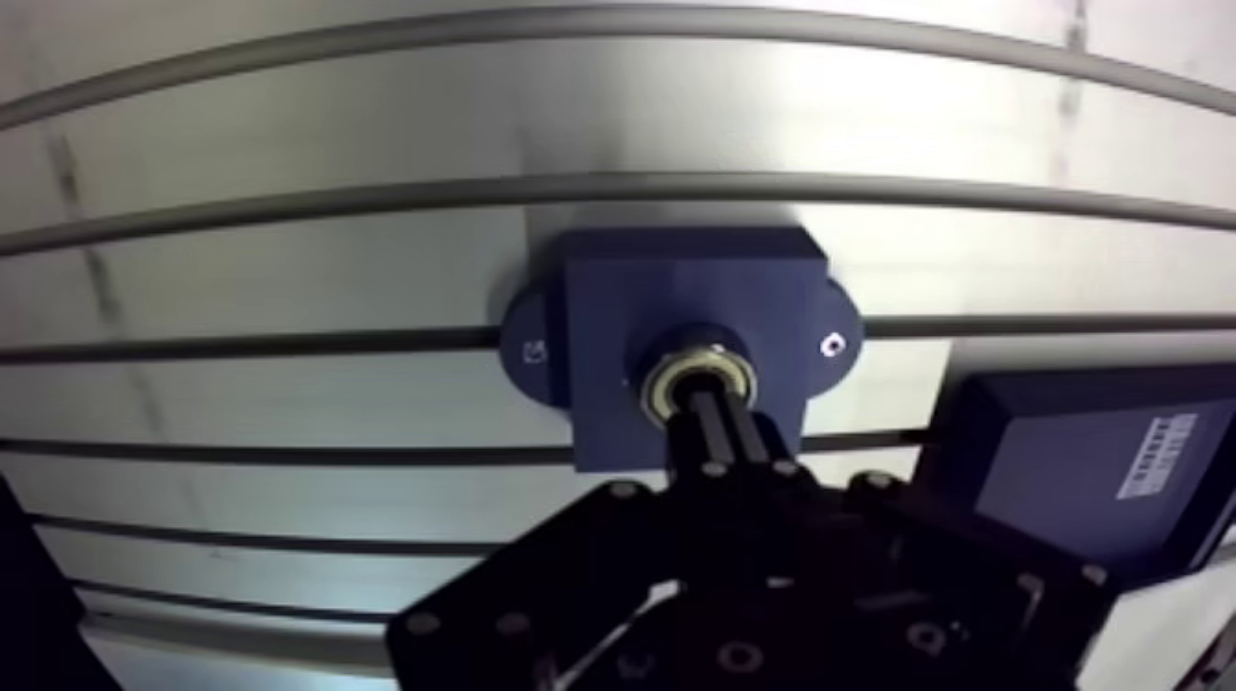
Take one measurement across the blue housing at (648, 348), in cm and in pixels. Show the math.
Real span: about 11.9 cm
Edge pixels: (499, 354), (863, 340)
Span in pixels = sqrt((863 - 499)^2 + (354 - 340)^2) = 364 px
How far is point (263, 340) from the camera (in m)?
0.235
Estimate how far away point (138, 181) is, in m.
0.196
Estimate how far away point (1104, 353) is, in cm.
23.9
